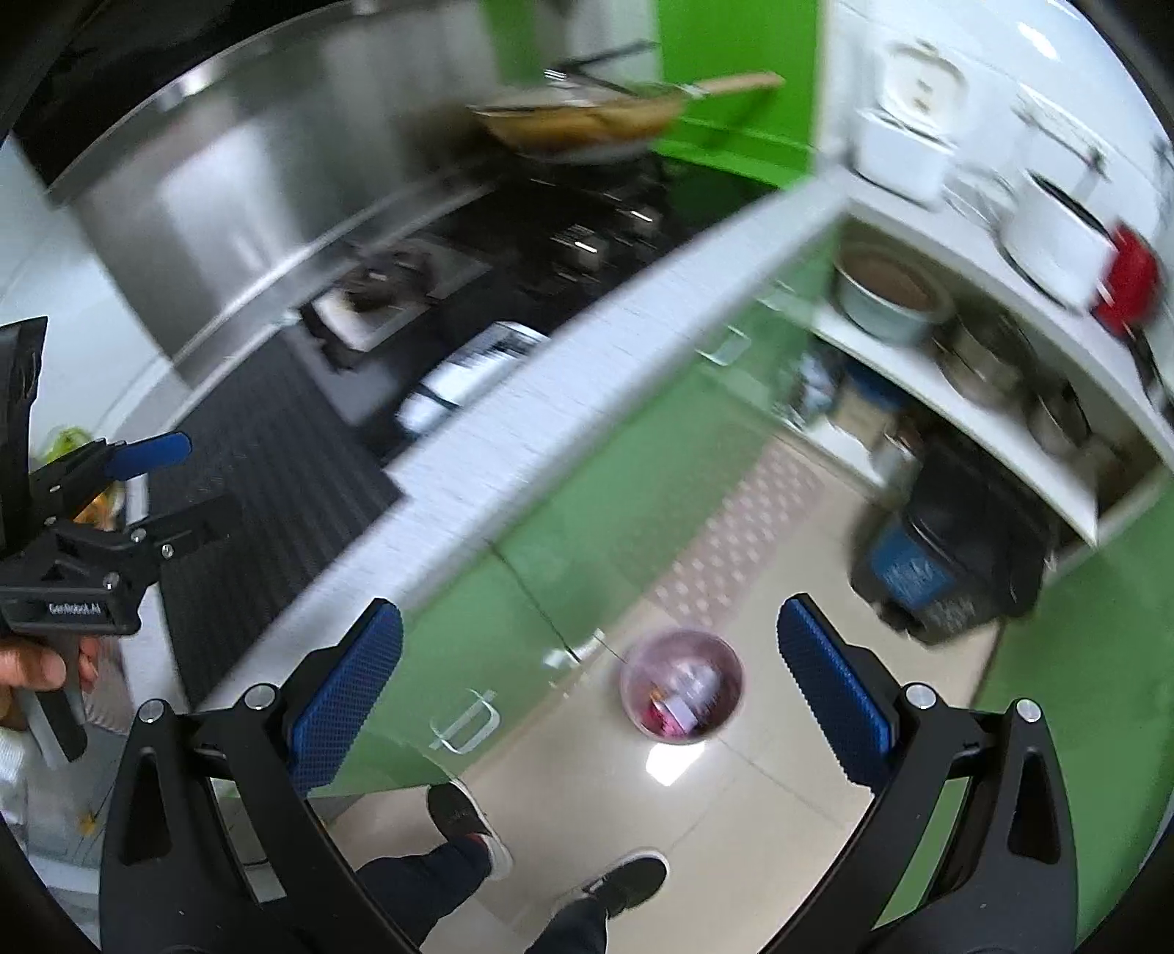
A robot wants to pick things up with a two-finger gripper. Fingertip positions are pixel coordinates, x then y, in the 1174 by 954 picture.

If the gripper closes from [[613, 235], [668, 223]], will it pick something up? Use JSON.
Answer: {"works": true}

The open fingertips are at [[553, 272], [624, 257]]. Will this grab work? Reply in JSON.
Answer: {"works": true}

